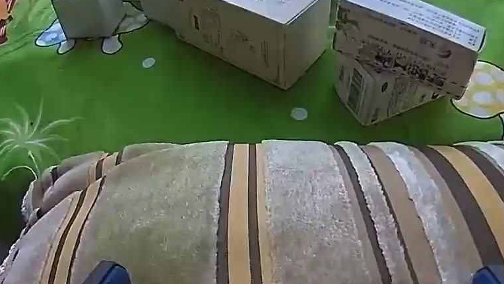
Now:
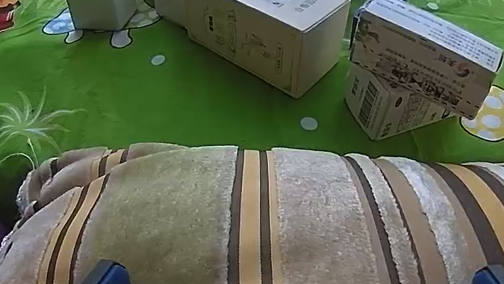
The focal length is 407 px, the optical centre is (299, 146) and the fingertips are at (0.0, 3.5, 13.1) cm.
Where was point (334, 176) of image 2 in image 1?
[321, 166]
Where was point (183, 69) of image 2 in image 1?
[173, 70]
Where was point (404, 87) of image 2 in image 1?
[389, 72]
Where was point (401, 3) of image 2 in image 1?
out of view
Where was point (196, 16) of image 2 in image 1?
[181, 16]
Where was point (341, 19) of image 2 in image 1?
[324, 8]
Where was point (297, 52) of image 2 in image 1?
[281, 45]
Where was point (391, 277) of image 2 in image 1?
[378, 263]
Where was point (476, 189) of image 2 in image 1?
[465, 171]
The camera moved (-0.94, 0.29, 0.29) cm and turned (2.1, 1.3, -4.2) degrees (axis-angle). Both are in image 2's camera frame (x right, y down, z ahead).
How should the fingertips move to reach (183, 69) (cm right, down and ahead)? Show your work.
Same point in image 1: (173, 70)
Lens distortion: small
With the camera's turn undone = (173, 70) rotated by (-2.1, -1.3, 4.2) degrees = (169, 76)
Parallax in x = 169 - 183 = -14 px
Pixels from centre = 169 - 299 = -130 px
Depth = (focal length · move right - pixels from centre · move ahead) / parallax = (407 · (-0.94) - (-130) · 0.29) / (-14) = (-382.58 - (-37.7)) / (-14) = -344.88 / (-14) = 24.6 cm
Right of the camera ≈ -7.4 cm
Down from the camera ≈ -4.8 cm
Offset = (right, down, depth) - fingertips = (-7.4, -4.8, 24.6) - (0.0, 3.5, 13.1) = (-7.4, -8.3, 11.5) cm
Between the fingers? no
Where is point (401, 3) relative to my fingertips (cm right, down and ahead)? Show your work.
Same point in image 1: out of view, so can't triangulate
Depth by eye ≈ 19.6 cm
Right of the camera ≈ 5.2 cm
Down from the camera ≈ -7.4 cm
Offset = (right, down, depth) - fingertips = (5.2, -7.4, 19.6) - (0.0, 3.5, 13.1) = (5.2, -10.9, 6.5) cm
Between the fingers? no
